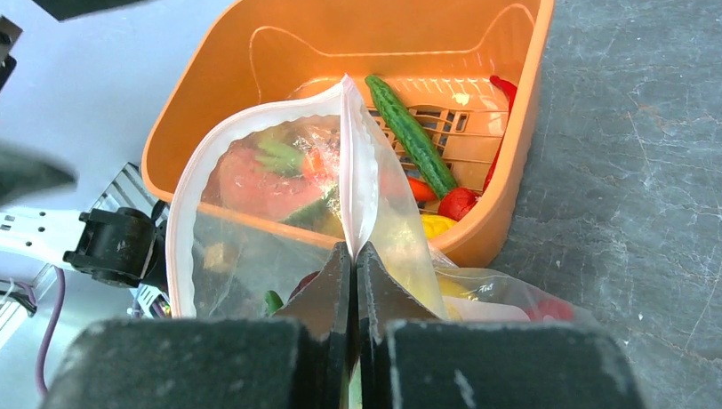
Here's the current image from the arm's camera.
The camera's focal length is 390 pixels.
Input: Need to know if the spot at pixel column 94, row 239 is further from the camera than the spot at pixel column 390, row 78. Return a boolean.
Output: false
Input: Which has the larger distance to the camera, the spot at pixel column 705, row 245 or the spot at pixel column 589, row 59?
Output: the spot at pixel column 589, row 59
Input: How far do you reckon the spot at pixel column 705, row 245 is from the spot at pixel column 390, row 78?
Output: about 36.3 cm
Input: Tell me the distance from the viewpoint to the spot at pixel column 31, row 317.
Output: about 66.1 cm
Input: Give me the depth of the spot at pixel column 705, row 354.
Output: about 28.8 cm
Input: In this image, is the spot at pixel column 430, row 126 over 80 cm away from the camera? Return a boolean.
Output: false
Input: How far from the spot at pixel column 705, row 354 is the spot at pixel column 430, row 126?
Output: about 31.5 cm
